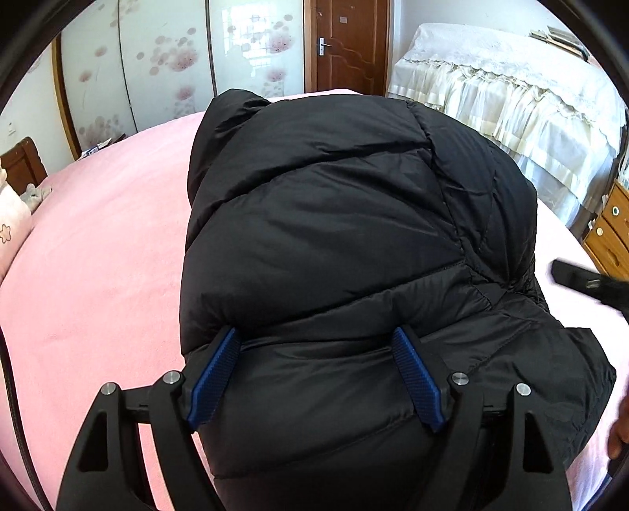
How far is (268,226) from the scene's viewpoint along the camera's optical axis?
0.106 meters

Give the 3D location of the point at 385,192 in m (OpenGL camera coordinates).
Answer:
(0.037, 0.039, -0.119)

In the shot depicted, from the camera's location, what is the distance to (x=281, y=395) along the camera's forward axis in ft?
0.294

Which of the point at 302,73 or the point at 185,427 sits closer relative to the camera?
the point at 185,427

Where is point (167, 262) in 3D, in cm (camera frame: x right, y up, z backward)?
(-14.9, 0.5, -21.3)

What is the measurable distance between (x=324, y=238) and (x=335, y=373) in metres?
0.060

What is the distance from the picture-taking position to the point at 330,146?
11.9 centimetres

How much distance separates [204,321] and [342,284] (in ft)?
0.216

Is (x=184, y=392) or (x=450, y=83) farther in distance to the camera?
(x=450, y=83)

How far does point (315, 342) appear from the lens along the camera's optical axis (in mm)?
106

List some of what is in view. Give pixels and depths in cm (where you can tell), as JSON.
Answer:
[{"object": "brown wooden door", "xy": [345, 46]}, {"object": "pink fleece blanket", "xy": [98, 275]}, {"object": "black puffer jacket", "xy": [333, 236], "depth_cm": 10.7}]

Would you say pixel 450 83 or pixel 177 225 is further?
pixel 450 83

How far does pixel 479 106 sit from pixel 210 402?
145.1 centimetres

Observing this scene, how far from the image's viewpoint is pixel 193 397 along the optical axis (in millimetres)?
61

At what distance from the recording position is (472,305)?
0.128 meters

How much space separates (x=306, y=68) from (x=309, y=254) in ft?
6.840

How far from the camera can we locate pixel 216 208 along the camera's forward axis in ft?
0.398

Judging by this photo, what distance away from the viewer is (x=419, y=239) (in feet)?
0.381
